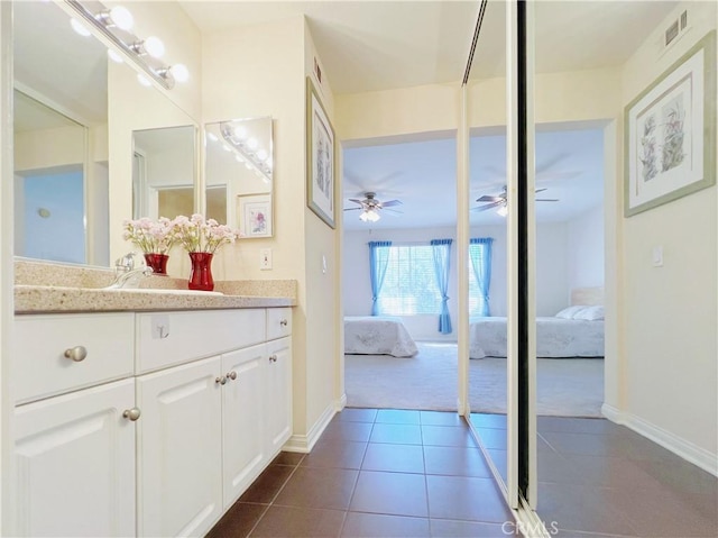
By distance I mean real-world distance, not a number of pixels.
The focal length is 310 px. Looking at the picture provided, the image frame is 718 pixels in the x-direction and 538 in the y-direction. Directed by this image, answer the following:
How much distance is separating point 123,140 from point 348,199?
11.2ft

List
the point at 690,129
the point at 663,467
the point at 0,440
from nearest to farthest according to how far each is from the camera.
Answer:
the point at 0,440, the point at 690,129, the point at 663,467

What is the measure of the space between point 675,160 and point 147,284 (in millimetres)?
2196

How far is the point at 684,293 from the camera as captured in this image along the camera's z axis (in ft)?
3.42

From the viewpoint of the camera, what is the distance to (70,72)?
126 centimetres

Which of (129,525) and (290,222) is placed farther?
(290,222)

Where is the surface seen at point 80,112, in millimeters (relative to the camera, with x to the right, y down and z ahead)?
(-1131, -632, 1272)

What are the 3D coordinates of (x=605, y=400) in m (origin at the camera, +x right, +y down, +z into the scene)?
(1.54, 0.82, 1.96)

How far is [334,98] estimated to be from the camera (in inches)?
102

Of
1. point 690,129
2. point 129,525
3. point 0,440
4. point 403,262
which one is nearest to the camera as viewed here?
point 0,440

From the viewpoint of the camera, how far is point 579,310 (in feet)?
10.2

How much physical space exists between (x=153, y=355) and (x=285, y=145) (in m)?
1.41

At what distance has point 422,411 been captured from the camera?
2416 mm

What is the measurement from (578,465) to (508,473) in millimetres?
496

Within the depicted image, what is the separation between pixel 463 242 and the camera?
240 cm

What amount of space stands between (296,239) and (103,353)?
1.19 m

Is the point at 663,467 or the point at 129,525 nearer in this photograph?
the point at 129,525

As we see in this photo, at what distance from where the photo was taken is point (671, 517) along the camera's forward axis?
1133mm

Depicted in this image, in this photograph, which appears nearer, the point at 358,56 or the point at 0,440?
the point at 0,440

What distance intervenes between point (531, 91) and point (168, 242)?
1797 millimetres

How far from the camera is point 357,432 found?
2.04 m

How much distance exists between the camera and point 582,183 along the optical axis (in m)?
2.71

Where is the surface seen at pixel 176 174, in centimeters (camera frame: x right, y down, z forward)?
(-106, -55, 182)
